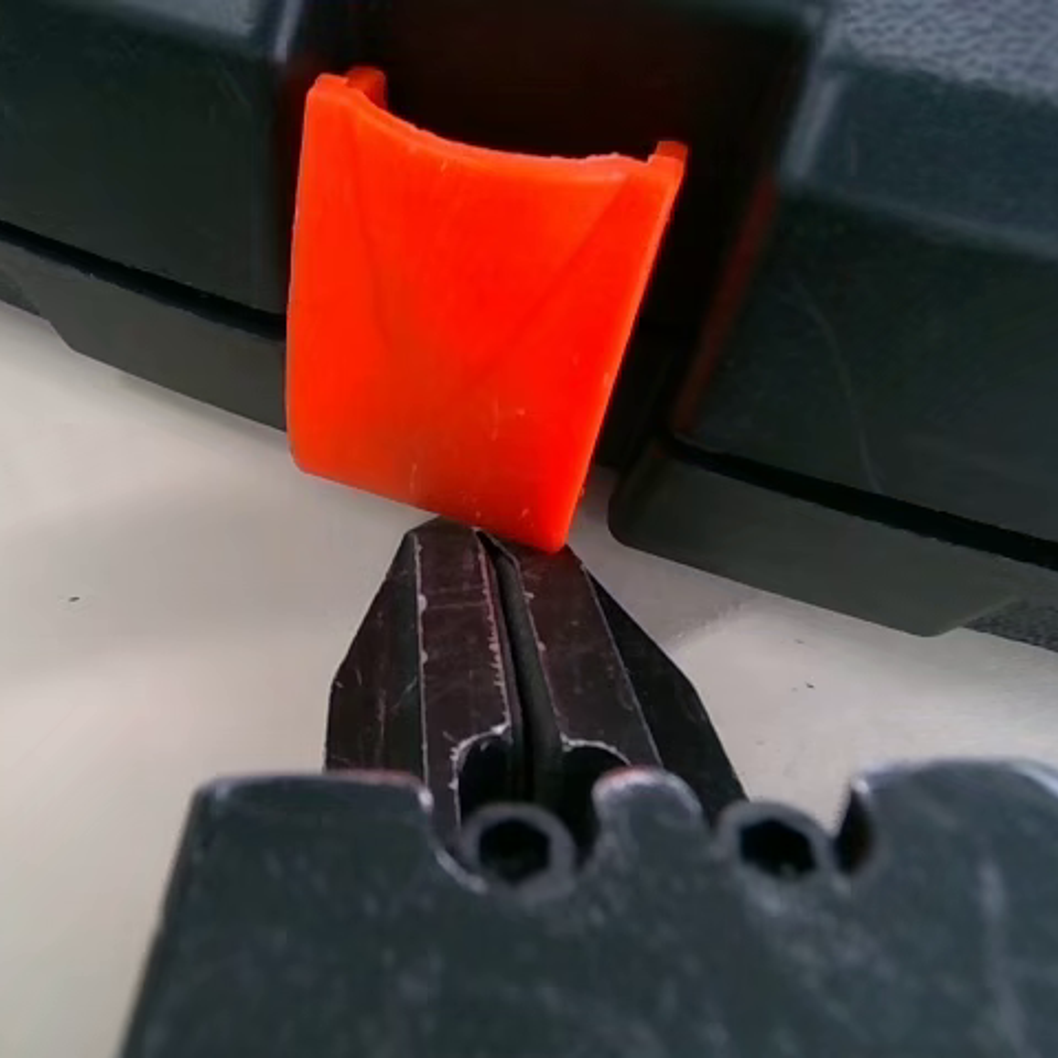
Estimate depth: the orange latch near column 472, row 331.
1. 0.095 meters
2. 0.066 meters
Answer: 2
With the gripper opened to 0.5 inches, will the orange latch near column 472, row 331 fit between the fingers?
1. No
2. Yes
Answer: 1
